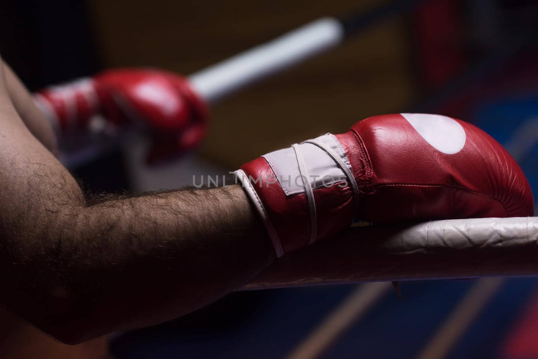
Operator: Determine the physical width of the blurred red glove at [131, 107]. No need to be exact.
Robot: ~6 inches
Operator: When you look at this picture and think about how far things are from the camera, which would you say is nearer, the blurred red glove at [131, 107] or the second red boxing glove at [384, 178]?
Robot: The second red boxing glove
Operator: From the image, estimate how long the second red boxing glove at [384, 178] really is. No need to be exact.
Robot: ~9 inches
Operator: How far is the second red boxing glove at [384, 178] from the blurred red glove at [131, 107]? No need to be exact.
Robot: ~29 inches
